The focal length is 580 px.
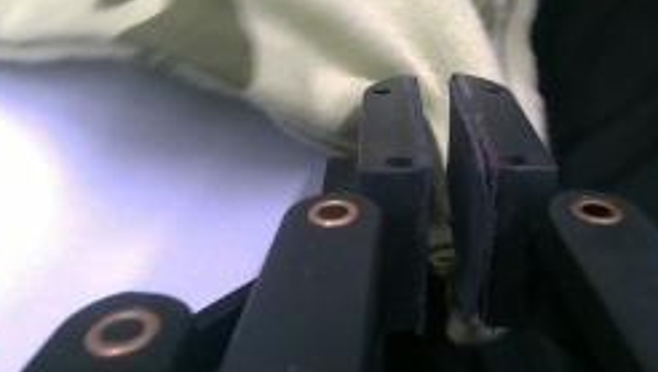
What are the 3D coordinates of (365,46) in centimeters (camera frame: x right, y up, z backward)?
(0.7, 2.6, -10.9)

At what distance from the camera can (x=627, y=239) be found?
0.225 feet

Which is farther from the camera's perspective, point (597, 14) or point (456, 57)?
point (597, 14)

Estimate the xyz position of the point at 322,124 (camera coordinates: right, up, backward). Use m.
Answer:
(-0.001, 0.011, -0.105)

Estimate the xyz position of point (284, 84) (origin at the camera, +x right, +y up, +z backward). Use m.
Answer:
(-0.008, 0.018, -0.106)

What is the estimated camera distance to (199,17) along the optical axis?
0.348ft

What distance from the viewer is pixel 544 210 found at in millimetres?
78

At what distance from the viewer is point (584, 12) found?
21.2 centimetres

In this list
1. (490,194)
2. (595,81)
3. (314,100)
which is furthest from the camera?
(595,81)

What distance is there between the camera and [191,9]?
106 mm

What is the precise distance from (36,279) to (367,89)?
2.55 inches

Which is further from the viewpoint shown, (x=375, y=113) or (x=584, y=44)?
(x=584, y=44)

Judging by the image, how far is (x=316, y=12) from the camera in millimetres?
108

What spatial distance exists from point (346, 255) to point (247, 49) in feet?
0.173

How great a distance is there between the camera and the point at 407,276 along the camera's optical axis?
8.7 cm

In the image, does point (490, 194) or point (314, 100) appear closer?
point (490, 194)

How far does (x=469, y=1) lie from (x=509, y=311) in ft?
0.218

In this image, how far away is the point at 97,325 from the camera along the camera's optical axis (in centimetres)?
6.5

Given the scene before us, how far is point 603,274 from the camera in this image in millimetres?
63

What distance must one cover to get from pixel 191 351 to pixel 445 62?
0.076 metres

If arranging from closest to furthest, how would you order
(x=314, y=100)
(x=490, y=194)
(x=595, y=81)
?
(x=490, y=194), (x=314, y=100), (x=595, y=81)

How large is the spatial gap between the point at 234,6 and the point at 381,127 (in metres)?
0.037

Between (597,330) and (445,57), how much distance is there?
7.0 cm
